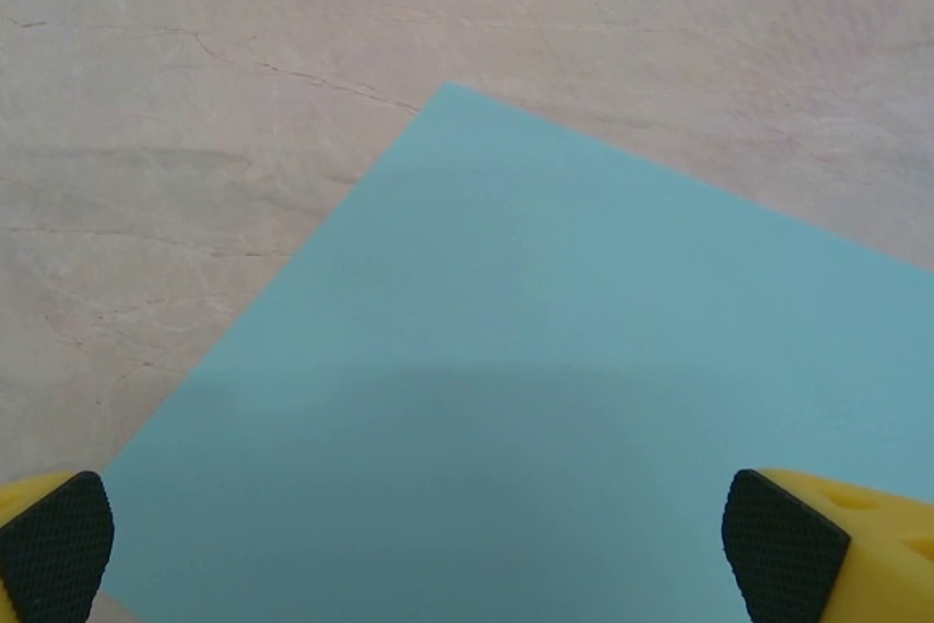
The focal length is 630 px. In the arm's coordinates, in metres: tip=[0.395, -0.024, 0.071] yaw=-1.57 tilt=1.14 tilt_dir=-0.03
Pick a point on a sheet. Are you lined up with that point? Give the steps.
Sheet: pixel (548, 409)
Spot straight below the gripper: (397, 589)
Gap right in the picture ≈ 0.038 m
Gap up in the picture ≈ 0.041 m
Picture right, in the arm's axes = (cos(yaw), sin(yaw)) = (cos(-1.57), sin(-1.57)) = (0.001, -1.000)
Picture up, in the arm's axes = (-sin(yaw), cos(yaw)) = (1.000, 0.001)
Move = gap right × picture right + gap up × picture up = 0.038 × (0.001, -1.000) + 0.041 × (1.000, 0.001) = (0.041, -0.038) m
Goal = tip + move = (0.395, -0.024) + (0.041, -0.038) = (0.436, -0.062) m
Length of the move = √(0.041² + (-0.038)²) = 0.056 m
Lined up (within 0.02 m)? 0.056 ≥ 0.02, so no
